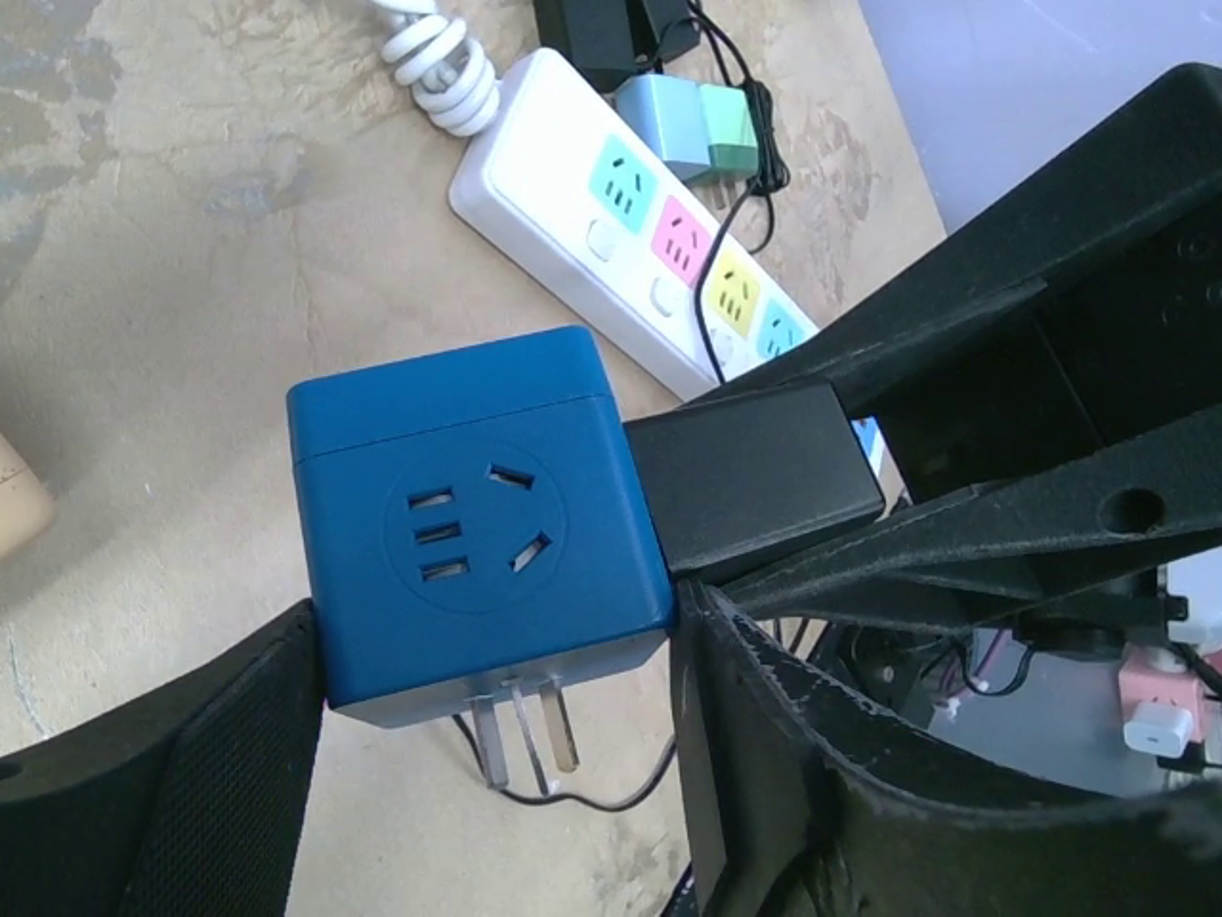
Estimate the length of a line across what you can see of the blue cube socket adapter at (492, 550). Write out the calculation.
True span ≈ 5.8 cm
Edges: (311, 589), (649, 517)
Span in pixels = √((649 − 311)² + (589 − 517)²) = 346 px
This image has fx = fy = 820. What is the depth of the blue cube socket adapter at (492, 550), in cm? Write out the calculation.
Depth = focal length × true span ÷ span in pixels = 820 × 5.8 ÷ 346 = 13.7 cm
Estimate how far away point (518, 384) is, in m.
0.148
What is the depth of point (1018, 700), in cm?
63.8
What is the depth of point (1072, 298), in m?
0.168
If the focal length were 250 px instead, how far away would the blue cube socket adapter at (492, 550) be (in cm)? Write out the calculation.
Depth = focal length × true span ÷ span in pixels = 250 × 5.8 ÷ 346 = 4.2 cm
